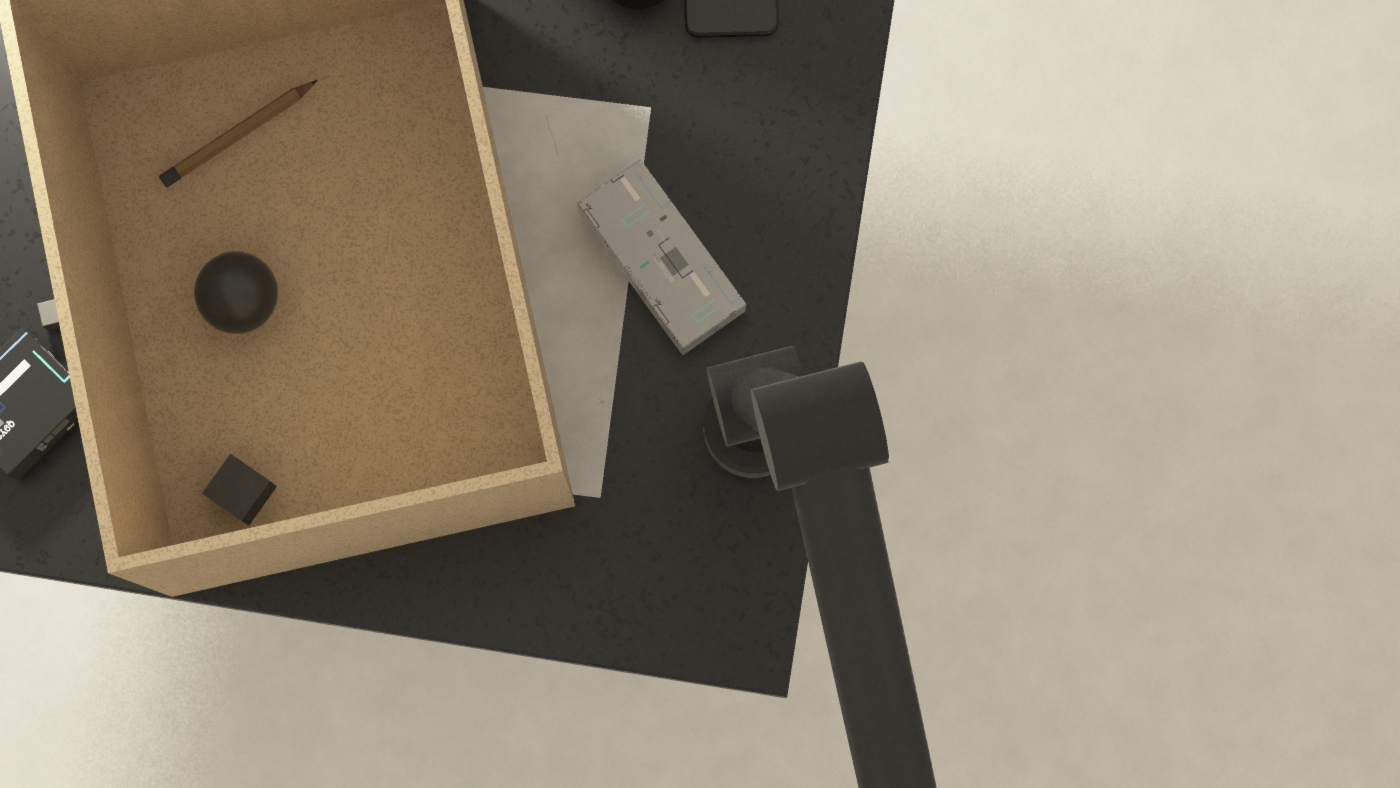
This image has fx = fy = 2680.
How far is the box at (31, 403) from me, looking through this camera? Tell me briefly. Roughly 1.93 meters.
What depth does the camera see the pencil at (234, 134) at? Tell me briefly. Roughly 1.98 meters from the viewpoint.
How far does the camera sit from the spot at (380, 325)? Tell me briefly. Somewhere near 1.97 meters.
Who's closer to the camera, the block at (239, 489) or the spot at (1082, 296)? Answer in a sentence. The block at (239, 489) sits closer.
Distance of the spot at (70, 323) from the lens? Tell me briefly. Roughly 1.75 meters from the viewpoint.
how far between the pencil at (234, 134) and the box at (31, 403)
Answer in a sentence. It comes to 0.25 meters.
Depth to the spot at (243, 40), please. Tell me briefly. Around 1.99 meters.
